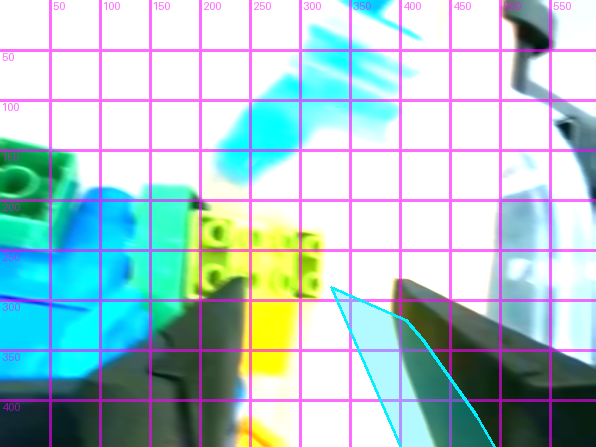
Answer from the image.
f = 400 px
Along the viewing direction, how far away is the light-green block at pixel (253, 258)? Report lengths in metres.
0.160 m
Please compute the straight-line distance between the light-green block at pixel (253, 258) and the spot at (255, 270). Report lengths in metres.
0.004 m
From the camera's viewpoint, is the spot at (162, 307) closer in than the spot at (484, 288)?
yep
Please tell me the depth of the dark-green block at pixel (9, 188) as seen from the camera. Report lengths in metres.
0.134 m
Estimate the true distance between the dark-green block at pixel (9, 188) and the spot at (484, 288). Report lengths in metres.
0.284 m
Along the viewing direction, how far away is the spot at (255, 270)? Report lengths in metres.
0.160 m
